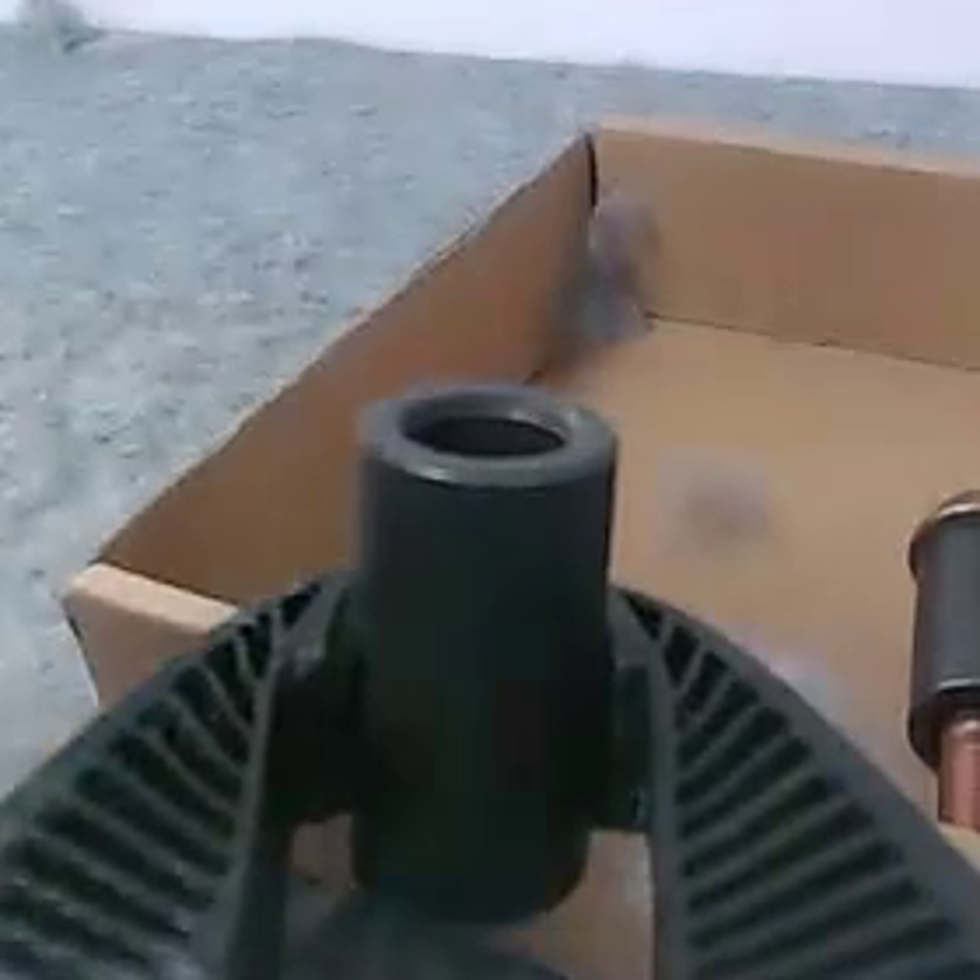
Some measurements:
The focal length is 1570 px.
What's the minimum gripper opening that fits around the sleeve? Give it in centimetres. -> 1.8 centimetres
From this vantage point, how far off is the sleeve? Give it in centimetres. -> 10.8 centimetres
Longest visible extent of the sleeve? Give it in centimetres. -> 3.9 centimetres
